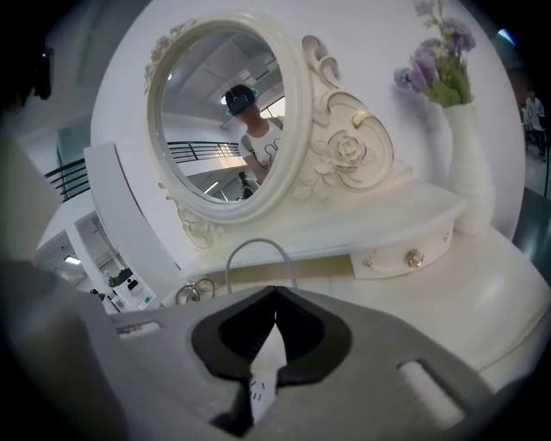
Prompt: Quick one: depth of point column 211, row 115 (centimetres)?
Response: Roughly 379.8 cm

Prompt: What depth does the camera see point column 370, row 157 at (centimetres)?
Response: Roughly 18.9 cm

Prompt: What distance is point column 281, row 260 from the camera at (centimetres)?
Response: Roughly 20.6 cm

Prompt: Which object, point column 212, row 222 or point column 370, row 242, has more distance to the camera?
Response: Point column 212, row 222

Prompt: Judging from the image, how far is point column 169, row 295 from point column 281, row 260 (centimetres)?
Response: Roughly 41.0 cm

